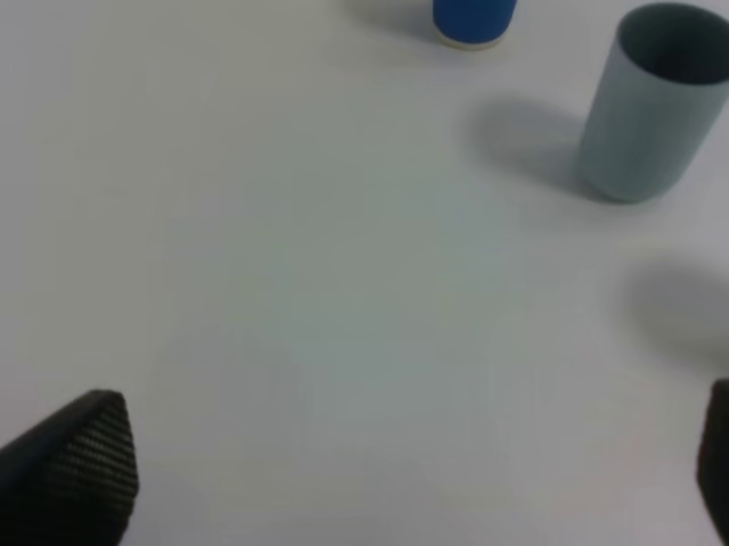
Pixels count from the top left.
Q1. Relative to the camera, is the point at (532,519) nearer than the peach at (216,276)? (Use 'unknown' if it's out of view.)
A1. unknown

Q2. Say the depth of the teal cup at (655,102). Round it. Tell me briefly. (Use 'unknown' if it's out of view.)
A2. Approximately 33 cm.

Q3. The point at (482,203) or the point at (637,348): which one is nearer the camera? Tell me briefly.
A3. It looks like the point at (637,348) is nearer.

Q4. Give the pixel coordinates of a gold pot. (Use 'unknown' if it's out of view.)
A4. unknown

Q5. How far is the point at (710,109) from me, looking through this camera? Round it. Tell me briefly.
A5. It's roughly 33 cm from the lens.

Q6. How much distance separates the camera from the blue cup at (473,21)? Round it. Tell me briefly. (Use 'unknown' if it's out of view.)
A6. Somewhere near 44 cm.

